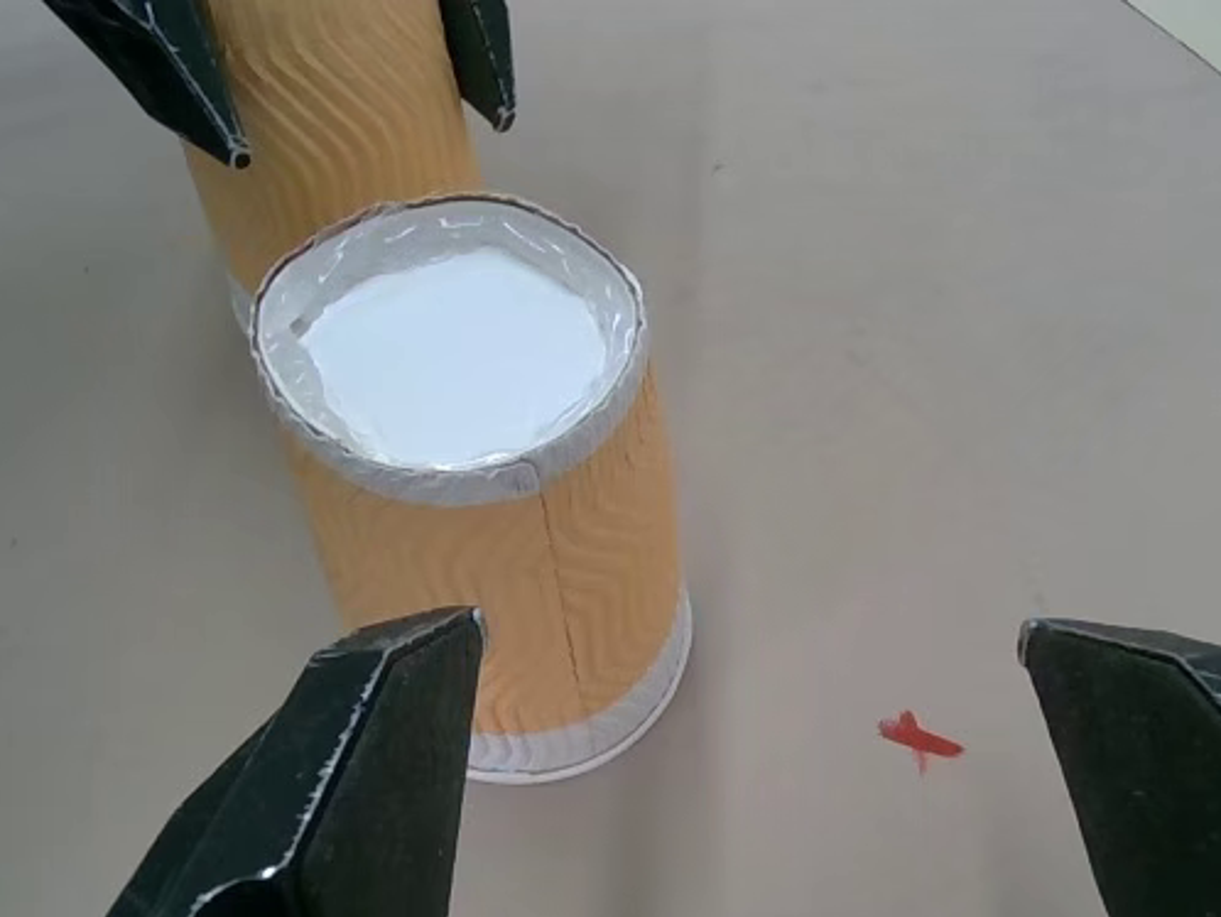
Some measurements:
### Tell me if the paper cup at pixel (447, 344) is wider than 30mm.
yes

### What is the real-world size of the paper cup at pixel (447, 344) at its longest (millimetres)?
104mm

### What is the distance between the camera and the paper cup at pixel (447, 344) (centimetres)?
14.1cm

